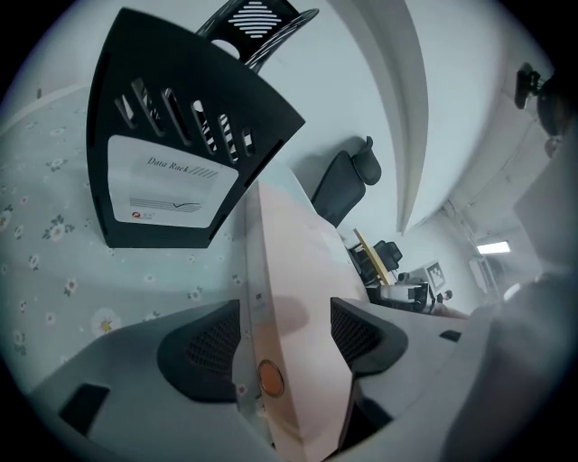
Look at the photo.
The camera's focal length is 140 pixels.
From this vantage point, how far off is the file holder near 172,153? No need to be exact. 4cm
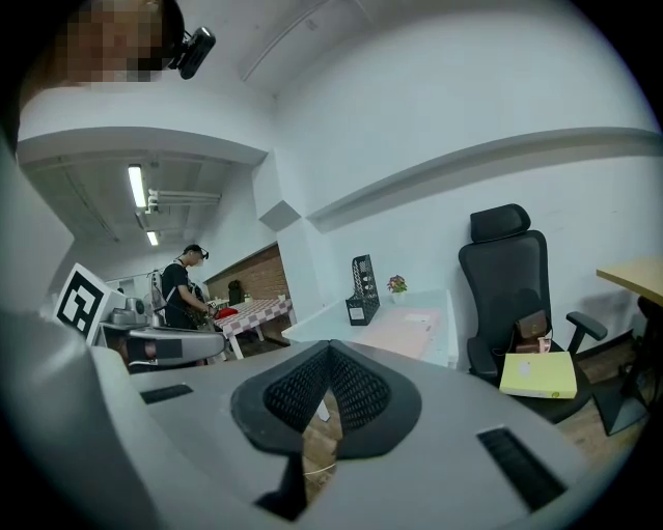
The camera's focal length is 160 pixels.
From this vantage point, how far off is the folder near 407,334? No need to be exact. 45cm
